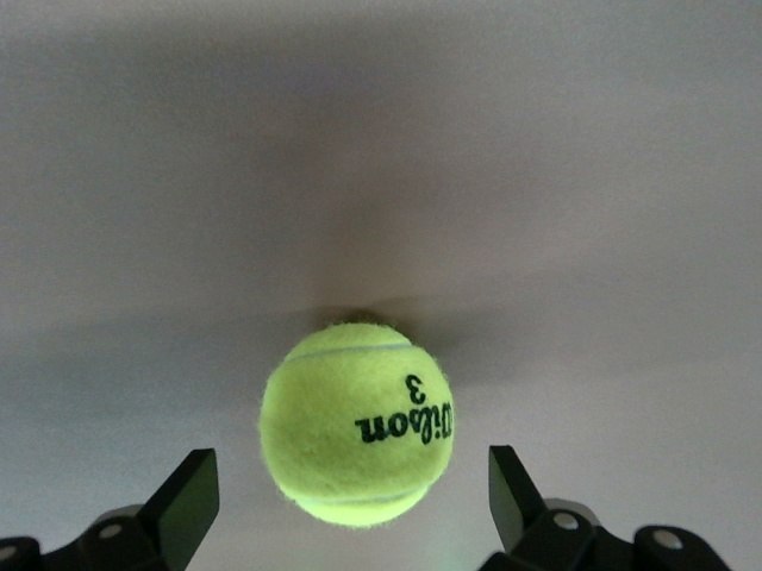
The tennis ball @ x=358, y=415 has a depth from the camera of 0.13 m.
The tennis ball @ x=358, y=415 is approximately 0.06 m in width.
